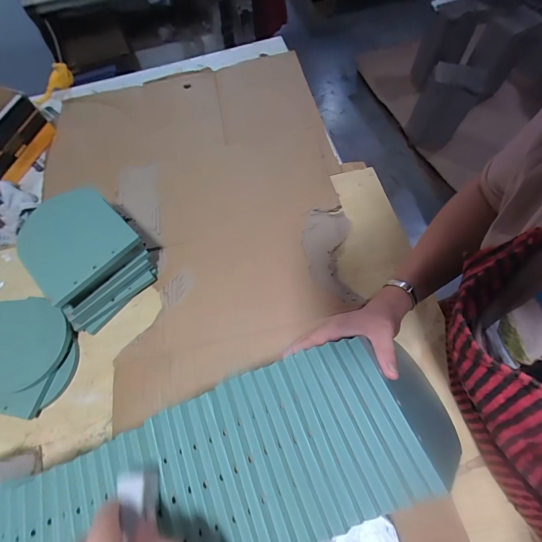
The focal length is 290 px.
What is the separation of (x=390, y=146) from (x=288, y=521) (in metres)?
1.64

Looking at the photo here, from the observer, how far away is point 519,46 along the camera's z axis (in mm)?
1270

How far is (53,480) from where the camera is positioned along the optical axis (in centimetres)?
27.5

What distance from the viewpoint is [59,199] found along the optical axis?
45.4 cm

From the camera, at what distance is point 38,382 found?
0.44 meters

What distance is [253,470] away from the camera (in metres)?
0.26

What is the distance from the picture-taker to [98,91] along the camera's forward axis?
0.78 metres

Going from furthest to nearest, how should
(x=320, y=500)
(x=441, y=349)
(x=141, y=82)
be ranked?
(x=141, y=82), (x=441, y=349), (x=320, y=500)

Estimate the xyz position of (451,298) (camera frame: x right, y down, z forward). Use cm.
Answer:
(27.2, 4.2, 43.9)

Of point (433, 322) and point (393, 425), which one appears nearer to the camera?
point (393, 425)

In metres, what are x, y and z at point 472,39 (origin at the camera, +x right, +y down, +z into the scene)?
(0.962, -1.103, 1.388)

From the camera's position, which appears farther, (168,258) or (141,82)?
(141,82)

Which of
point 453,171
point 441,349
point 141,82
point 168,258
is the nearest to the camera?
point 441,349

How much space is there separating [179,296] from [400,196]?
4.754ft

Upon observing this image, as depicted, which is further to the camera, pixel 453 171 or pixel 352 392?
pixel 453 171

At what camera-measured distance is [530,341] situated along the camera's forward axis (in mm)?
219

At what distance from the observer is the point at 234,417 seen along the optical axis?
0.28 m

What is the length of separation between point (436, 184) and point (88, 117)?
5.081ft

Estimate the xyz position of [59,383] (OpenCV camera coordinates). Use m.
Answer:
(-0.332, 0.177, 0.456)

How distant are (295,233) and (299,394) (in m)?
0.30

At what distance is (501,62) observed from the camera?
122.8 cm

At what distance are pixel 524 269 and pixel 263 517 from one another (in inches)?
11.49

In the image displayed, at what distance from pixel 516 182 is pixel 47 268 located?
1.830 ft
